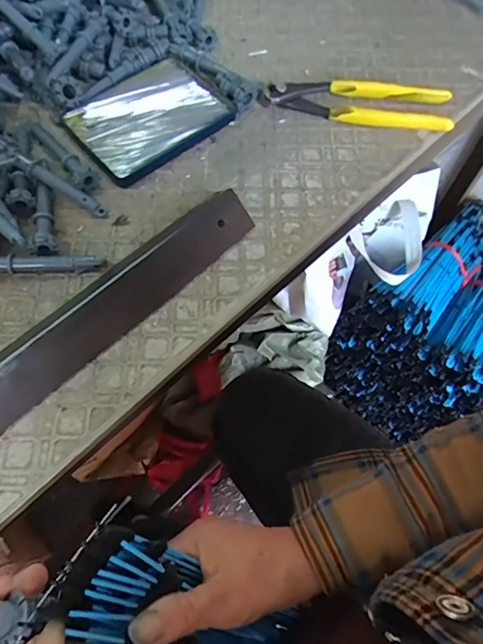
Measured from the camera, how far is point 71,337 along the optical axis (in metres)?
0.304

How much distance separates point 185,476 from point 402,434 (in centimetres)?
48.4

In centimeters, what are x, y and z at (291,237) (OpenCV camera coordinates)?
(3.9, -6.6, 36.1)

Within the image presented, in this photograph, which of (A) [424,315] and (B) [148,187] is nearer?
(B) [148,187]

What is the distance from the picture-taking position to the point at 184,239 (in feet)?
1.103

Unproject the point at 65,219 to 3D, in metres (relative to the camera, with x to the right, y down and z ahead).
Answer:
(-0.140, -0.082, 0.364)

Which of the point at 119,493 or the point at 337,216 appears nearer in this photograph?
the point at 337,216

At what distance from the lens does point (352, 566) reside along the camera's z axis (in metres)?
0.288

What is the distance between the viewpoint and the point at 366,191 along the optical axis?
0.380m

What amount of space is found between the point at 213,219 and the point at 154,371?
0.396ft

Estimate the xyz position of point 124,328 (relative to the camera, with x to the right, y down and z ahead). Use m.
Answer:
(-0.082, 0.005, 0.320)

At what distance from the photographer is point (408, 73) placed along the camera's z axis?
17.16 inches

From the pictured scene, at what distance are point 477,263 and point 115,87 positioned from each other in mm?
674

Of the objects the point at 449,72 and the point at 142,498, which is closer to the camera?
the point at 449,72

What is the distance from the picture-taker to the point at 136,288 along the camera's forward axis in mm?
319

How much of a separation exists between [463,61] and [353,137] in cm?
15.7

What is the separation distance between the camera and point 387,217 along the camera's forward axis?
737 mm

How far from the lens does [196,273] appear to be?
0.343 meters

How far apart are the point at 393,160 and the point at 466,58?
15.9cm

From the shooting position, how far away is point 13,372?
0.941ft

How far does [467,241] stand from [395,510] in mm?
656

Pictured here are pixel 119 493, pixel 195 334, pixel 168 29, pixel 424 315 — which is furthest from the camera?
pixel 119 493

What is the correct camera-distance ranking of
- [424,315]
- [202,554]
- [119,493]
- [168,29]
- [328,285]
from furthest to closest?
[119,493] → [328,285] → [424,315] → [168,29] → [202,554]
